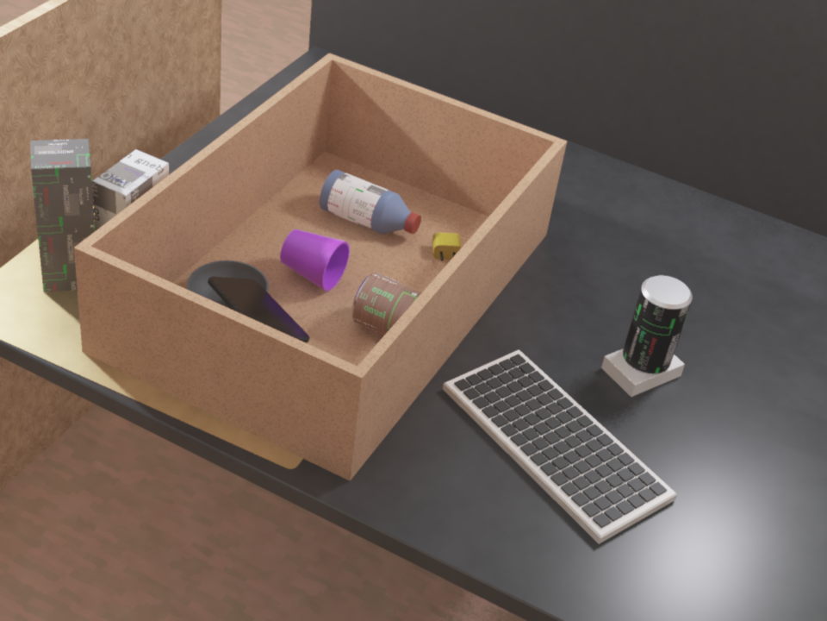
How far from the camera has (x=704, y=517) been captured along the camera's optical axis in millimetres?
1551

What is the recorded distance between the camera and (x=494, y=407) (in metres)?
1.635

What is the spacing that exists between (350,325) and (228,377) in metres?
0.255

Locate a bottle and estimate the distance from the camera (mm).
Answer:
[366,204], 1871 mm

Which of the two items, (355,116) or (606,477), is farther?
(355,116)

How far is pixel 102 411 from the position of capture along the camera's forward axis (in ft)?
8.344

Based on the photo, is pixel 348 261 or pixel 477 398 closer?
pixel 477 398

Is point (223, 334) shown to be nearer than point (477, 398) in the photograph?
Yes

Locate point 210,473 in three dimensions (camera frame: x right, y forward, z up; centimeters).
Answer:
(-38.9, 245.3, -31.2)

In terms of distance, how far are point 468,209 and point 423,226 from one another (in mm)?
89

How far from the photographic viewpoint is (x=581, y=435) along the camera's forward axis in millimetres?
1609

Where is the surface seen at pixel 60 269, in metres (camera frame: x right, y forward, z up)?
(-0.472, 1.710, 0.055)

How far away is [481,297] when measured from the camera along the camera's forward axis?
5.754ft

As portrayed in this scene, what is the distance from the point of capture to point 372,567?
7.625 feet

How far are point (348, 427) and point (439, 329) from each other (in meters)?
0.216

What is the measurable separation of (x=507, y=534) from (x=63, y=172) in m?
0.713

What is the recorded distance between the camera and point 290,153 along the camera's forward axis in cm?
194.7

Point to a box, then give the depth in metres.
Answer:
[61,207], 1.646 metres

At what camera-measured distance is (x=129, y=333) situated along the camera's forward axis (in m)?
1.579
